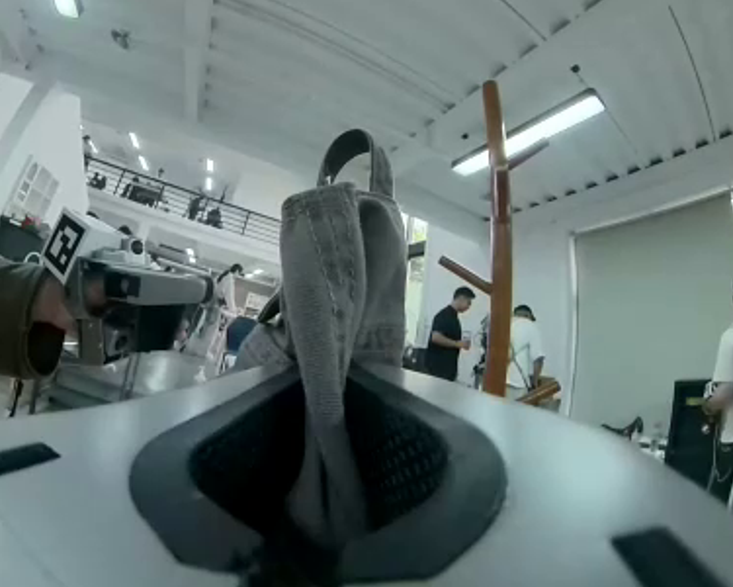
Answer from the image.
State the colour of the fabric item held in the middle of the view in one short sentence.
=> The fabric item is grey.
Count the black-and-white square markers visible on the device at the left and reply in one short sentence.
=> There is one black-and-white square marker visible on the device.
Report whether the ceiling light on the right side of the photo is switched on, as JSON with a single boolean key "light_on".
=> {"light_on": true}
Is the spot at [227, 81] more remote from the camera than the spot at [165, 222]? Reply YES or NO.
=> NO.
